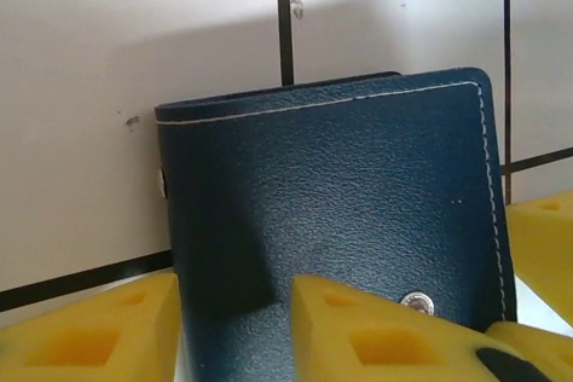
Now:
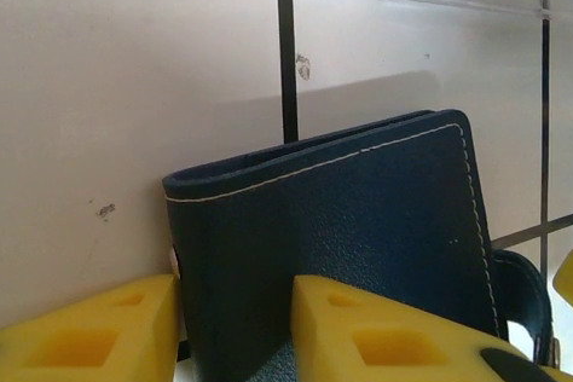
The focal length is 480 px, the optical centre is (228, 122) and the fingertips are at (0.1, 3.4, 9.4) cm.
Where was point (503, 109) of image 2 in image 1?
[469, 57]
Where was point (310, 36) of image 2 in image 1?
out of view
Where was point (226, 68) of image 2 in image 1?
[231, 3]
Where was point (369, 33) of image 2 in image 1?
out of view
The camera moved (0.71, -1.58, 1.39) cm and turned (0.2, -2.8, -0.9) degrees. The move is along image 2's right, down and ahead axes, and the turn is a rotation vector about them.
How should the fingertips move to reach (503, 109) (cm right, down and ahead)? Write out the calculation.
In image 1: (469, 57)
Lens distortion: small
Corrected for the turn = (469, 57) rotated by (-0.2, 2.8, 0.9) degrees = (500, 61)
Disparity in y = 61 - 109 = -48 px
Pixels from centre = 61 - 122 = -61 px
Depth = (focal length · move down - pixels from centre · move ahead) / disparity = (480 · (-1.58) - (-61) · 1.39) / (-48) = (-758.4 - (-84.79)) / (-48) = -673.61 / (-48) = 14.0 cm
Right of the camera = (x - centre x) · depth / focal length = (503 - 228) · 14.0 / 480 = 8.0 cm
Down from the camera = (y - centre y) · depth / focal length = (109 - 122) · 14.0 / 480 = -0.4 cm
From the fingertips = (right, down, depth) - fingertips = (8.0, -0.4, 14.0) - (0.1, 3.4, 9.4) = (7.9, -3.8, 4.6) cm
Would closing now pinch that exact spot? no
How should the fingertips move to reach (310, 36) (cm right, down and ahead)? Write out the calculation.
In image 1: out of view, so can't triangulate
Depth ≈ 10.7 cm
Right of the camera = (x - centre x) · depth / focal length = (310 - 228) · 10.7 / 480 = 1.8 cm
Down from the camera = (y - centre y) · depth / focal length = (36 - 122) · 10.7 / 480 = -1.9 cm
From the fingertips = (right, down, depth) - fingertips = (1.8, -1.9, 10.7) - (0.1, 3.4, 9.4) = (1.7, -5.3, 1.3) cm
Would closing now pinch that exact spot? no
